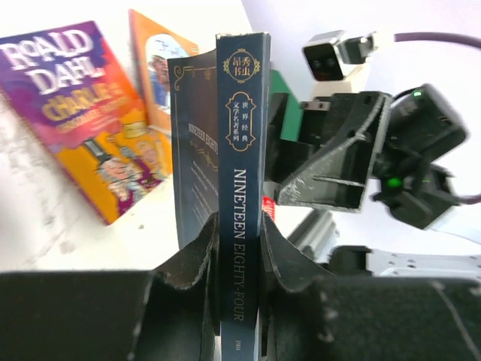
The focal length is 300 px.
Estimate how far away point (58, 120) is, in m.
0.286
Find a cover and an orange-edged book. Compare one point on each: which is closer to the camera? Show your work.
Cover: at (243, 54), depth ~ 8.7 cm
Orange-edged book: at (64, 82), depth ~ 29.8 cm
Depths: 8.7 < 29.8
Closer to the camera: cover
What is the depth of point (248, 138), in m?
0.094
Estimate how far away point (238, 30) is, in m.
0.686
